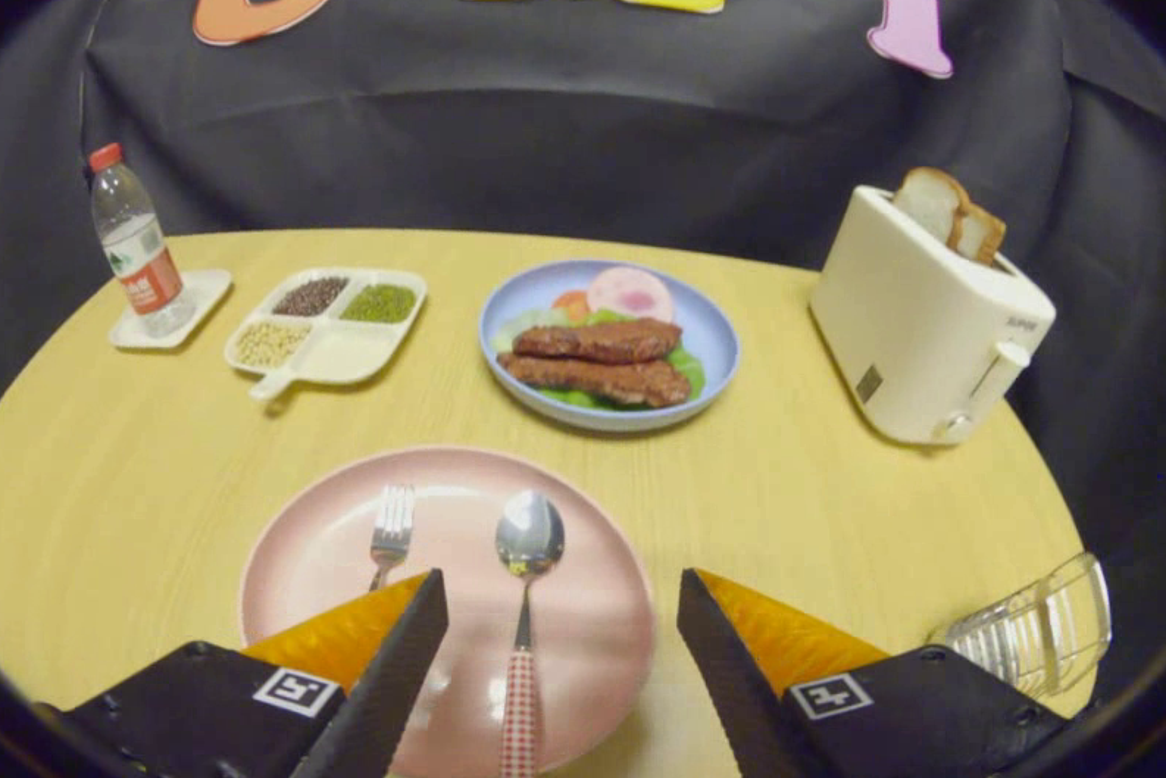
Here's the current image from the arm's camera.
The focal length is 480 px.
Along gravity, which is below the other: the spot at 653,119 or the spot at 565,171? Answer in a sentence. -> The spot at 565,171 is lower.
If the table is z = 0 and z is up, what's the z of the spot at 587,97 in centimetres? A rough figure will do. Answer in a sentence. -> It's 20 cm up.
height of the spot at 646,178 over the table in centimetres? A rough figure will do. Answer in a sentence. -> It's 8 cm up.
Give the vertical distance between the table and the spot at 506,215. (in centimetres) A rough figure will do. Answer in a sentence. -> Its height is 0 cm.
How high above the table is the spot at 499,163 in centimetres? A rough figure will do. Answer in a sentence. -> Its height is 8 cm.
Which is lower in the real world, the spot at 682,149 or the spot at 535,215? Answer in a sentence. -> The spot at 535,215 is lower.
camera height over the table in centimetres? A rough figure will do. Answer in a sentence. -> It's 25 cm up.
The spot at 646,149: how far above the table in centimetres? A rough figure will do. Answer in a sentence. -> It's 12 cm up.
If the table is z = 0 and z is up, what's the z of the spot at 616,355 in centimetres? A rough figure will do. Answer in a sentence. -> It's 4 cm up.
